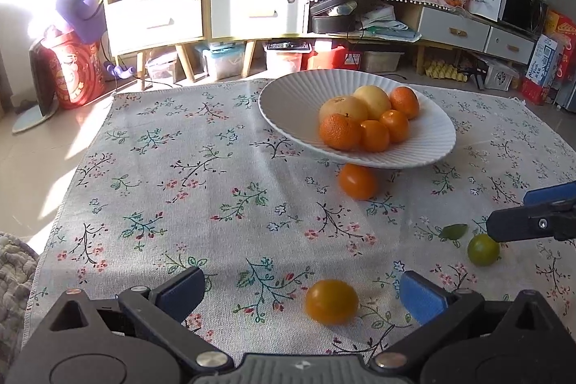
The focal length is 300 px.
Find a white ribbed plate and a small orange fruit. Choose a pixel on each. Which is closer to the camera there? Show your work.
White ribbed plate: at (288, 114), depth: about 30.7 cm
Small orange fruit: at (331, 301), depth: about 17.0 cm
Compare the depths: 17.0 < 30.7
Closer to the camera: small orange fruit
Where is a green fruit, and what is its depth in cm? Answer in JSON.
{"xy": [482, 249], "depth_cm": 20.7}
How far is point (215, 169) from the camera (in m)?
0.27
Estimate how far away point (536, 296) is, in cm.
7.0
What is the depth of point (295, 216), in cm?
24.0
